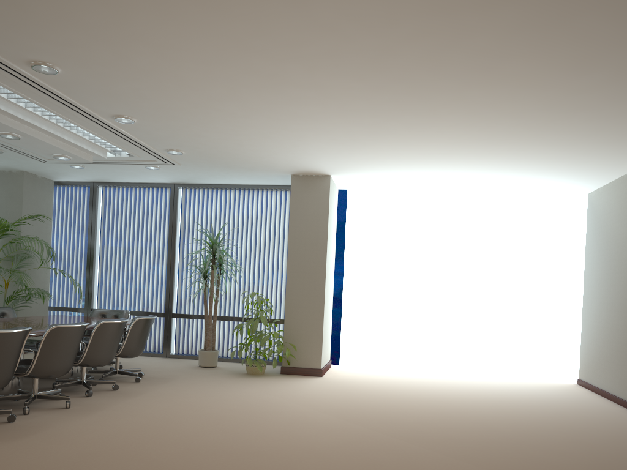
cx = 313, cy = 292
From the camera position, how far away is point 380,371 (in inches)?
353

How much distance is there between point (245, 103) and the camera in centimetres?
512

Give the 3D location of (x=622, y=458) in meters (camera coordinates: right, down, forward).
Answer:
(2.62, 1.40, 4.58)

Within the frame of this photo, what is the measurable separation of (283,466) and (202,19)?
3135 mm

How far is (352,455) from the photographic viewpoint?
14.1 feet

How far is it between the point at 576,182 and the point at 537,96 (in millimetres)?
3760

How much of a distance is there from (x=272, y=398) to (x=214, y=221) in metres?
4.09

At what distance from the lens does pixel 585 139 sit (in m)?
5.74

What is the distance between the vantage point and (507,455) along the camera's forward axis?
4.51m

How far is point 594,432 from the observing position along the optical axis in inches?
213

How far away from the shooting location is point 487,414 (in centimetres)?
607

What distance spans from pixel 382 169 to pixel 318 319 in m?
2.37

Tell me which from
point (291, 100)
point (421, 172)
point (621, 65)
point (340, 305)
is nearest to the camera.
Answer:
point (621, 65)

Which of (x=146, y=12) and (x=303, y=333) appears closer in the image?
(x=146, y=12)

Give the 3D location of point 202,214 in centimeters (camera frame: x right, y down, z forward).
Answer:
(-195, -137, 948)

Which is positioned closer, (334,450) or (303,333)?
(334,450)

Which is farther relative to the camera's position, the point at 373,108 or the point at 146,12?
the point at 373,108

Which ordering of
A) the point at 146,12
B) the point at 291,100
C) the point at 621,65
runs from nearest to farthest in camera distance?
1. the point at 146,12
2. the point at 621,65
3. the point at 291,100

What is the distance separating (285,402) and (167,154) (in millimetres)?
3727

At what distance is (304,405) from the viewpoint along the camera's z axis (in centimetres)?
607

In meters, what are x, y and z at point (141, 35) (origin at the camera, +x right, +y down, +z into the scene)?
(-1.21, -1.82, 3.82)

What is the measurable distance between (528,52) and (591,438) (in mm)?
3589

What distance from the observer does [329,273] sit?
8593 mm
